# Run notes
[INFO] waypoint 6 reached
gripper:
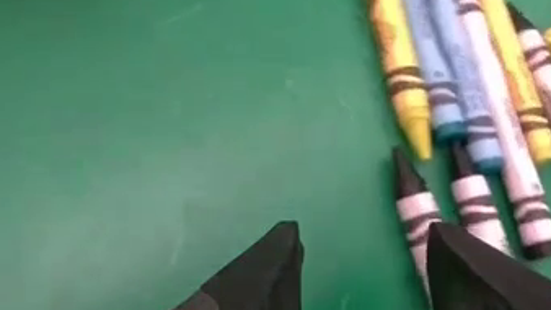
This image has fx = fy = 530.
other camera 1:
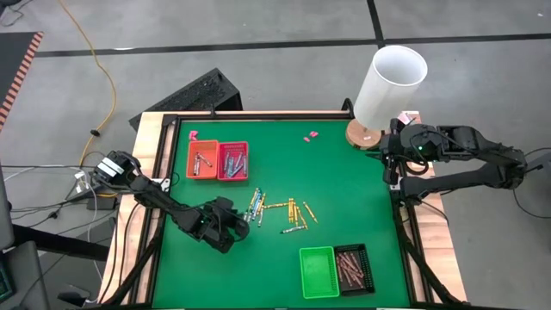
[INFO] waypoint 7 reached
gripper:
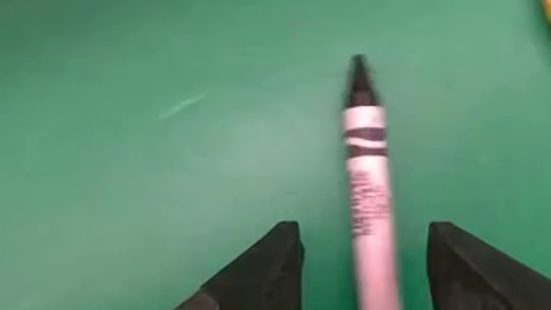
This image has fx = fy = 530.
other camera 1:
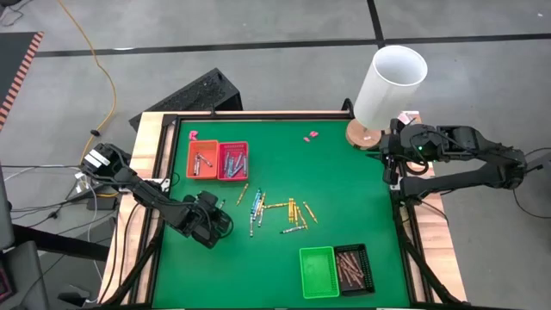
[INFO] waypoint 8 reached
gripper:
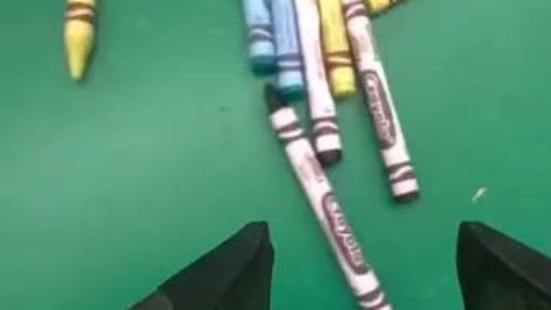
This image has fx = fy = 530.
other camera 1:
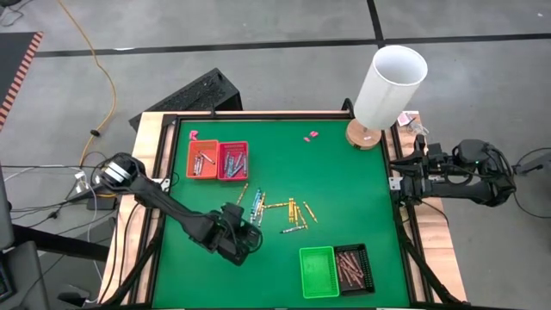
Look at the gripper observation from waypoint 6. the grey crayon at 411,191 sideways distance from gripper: 1.2 centimeters to the right
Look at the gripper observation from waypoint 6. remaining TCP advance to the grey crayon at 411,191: 1.9 centimeters
